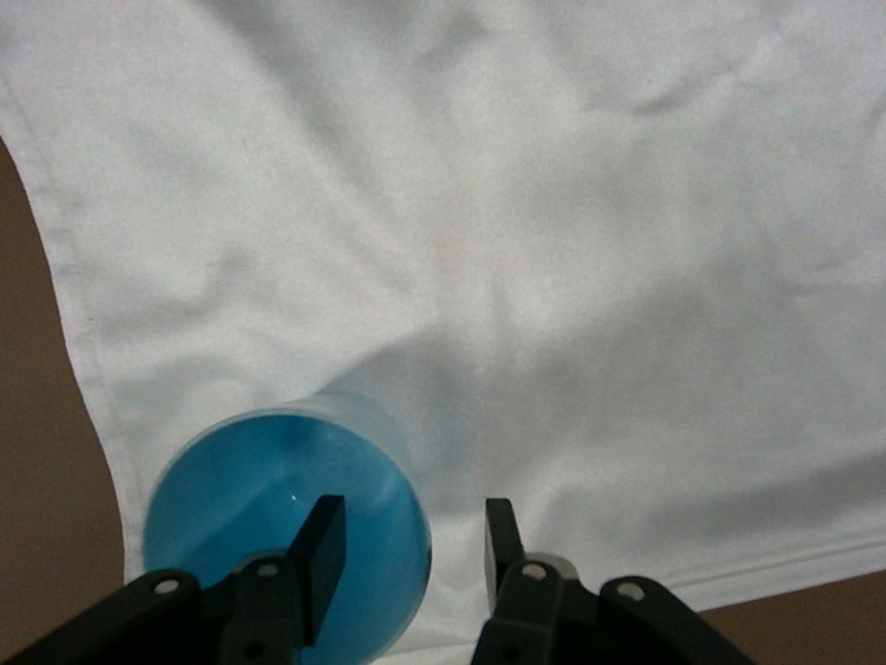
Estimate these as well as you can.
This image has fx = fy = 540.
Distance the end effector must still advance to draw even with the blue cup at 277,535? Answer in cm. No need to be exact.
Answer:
3
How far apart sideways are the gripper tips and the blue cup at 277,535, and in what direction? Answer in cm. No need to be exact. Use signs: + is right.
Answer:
-5
